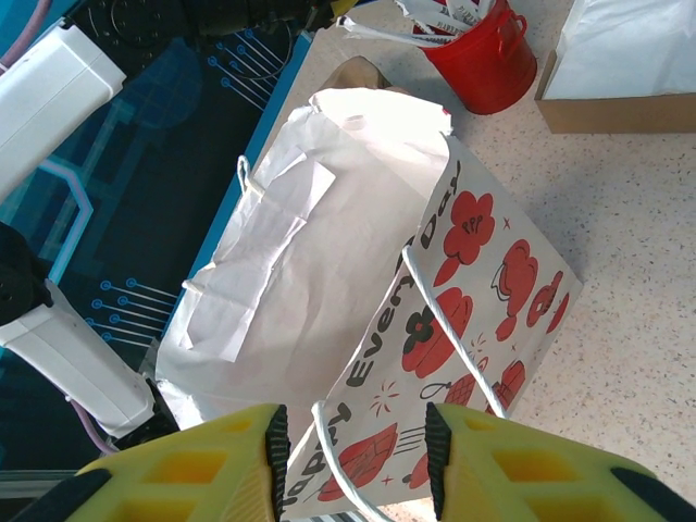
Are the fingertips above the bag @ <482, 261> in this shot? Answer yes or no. No
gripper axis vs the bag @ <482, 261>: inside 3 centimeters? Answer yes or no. No
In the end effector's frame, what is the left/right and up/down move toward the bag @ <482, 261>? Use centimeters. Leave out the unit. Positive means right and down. (+7.3, +3.2)
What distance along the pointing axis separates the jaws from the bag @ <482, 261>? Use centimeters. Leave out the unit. 14.8
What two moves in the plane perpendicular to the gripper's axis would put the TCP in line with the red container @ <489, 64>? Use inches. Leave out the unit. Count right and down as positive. (+5.6, -2.6)
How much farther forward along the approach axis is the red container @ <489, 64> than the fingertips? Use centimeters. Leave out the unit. 41.6
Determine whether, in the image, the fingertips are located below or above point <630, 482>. Above
